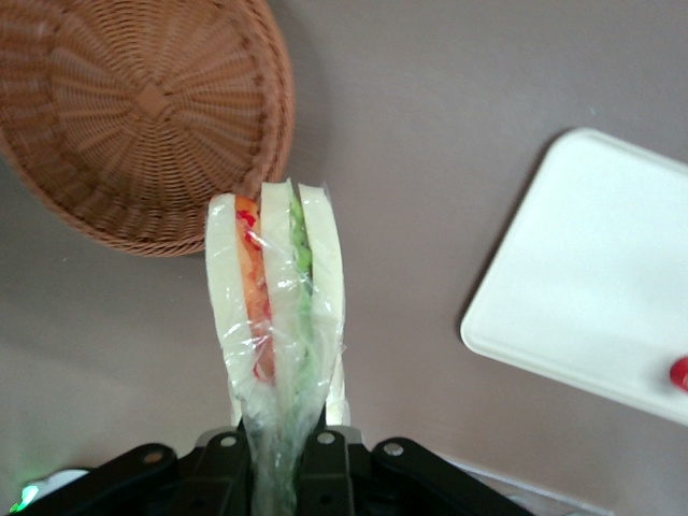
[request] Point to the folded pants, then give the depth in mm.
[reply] The camera can't see the folded pants from here.
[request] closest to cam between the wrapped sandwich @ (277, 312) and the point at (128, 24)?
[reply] Pretty sure it's the wrapped sandwich @ (277, 312).
